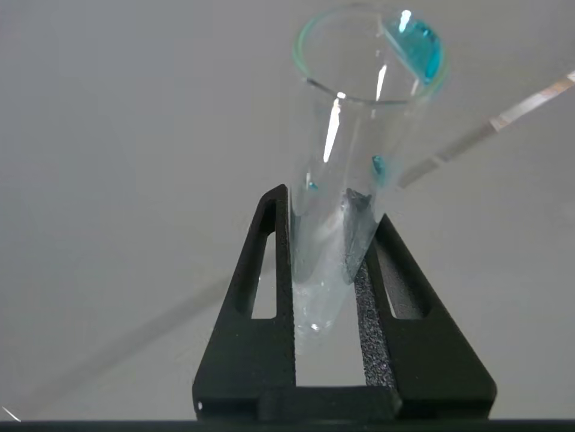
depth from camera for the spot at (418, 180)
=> 359 mm.
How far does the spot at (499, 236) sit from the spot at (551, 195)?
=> 54 mm.
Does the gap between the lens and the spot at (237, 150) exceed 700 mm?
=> No.
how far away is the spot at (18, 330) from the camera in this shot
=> 449 mm.
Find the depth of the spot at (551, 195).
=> 335 mm.
